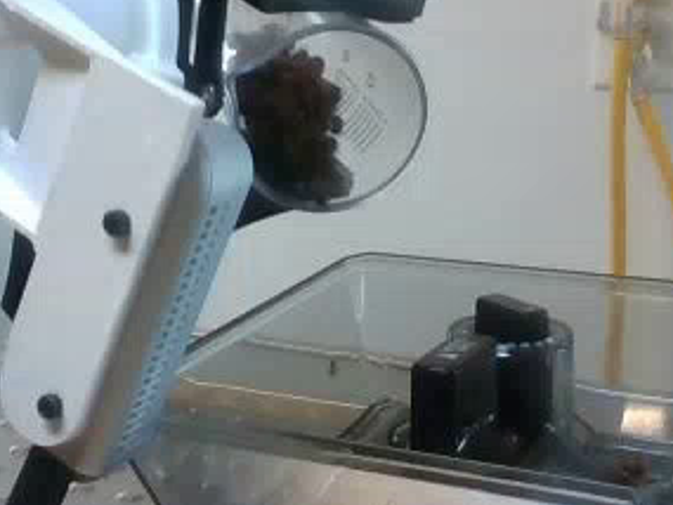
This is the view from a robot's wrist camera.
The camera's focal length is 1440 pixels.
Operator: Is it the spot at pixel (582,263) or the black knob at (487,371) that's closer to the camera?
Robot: The black knob at (487,371), I think.
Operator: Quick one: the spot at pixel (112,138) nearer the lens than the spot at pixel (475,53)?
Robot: yes
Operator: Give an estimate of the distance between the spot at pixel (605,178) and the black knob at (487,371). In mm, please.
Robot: approx 804 mm
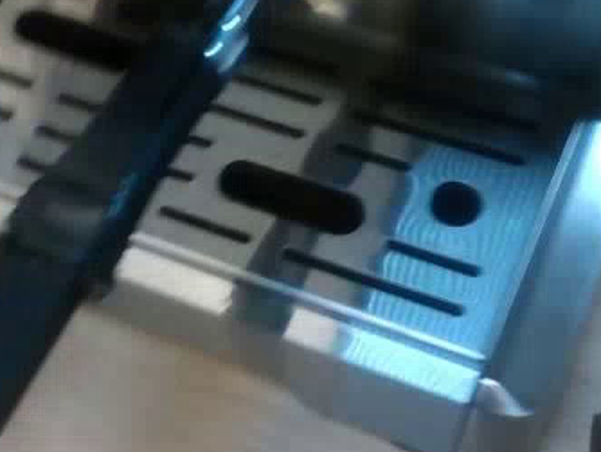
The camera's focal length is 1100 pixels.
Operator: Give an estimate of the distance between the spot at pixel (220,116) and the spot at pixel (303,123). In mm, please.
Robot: approx 32 mm
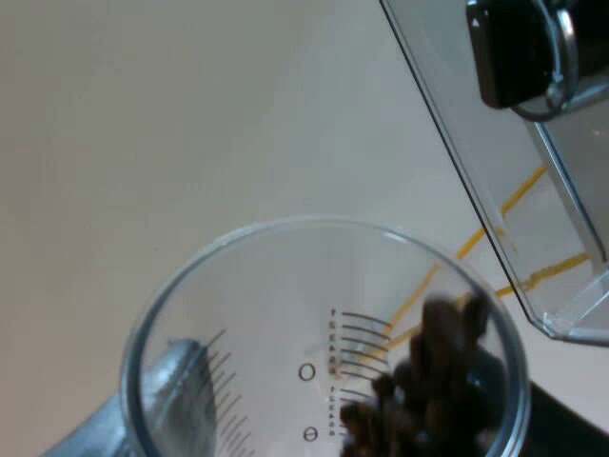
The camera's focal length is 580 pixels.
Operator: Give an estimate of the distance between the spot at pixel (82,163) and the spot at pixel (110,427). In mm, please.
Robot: approx 570 mm
